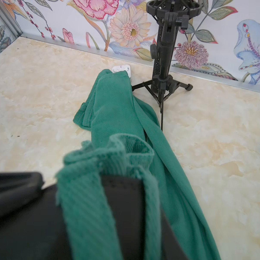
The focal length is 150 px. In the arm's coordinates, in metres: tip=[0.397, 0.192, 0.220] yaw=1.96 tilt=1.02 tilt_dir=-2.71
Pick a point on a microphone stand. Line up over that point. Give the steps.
Microphone stand: pixel (164, 56)
Going straight down, the gripper lands at: (142, 217)
Error right in the image ≈ 0.047 m
Error up in the image ≈ 0.217 m
Image right, in the arm's axes = (cos(yaw), sin(yaw)) = (cos(1.96), sin(1.96)) = (-0.379, 0.925)
Image up, in the arm's axes = (-sin(yaw), cos(yaw)) = (-0.925, -0.379)
Move = error right · image right + error up · image up = 0.047 · (-0.379, 0.925) + 0.217 · (-0.925, -0.379) = (-0.219, -0.039) m
Goal = tip + move = (0.397, 0.192) + (-0.219, -0.039) = (0.178, 0.153) m
Distance to move = √((-0.219)² + (-0.039)²) = 0.222 m
Lined up before moving (within 0.02 m)? 0.222 ≥ 0.02, so no
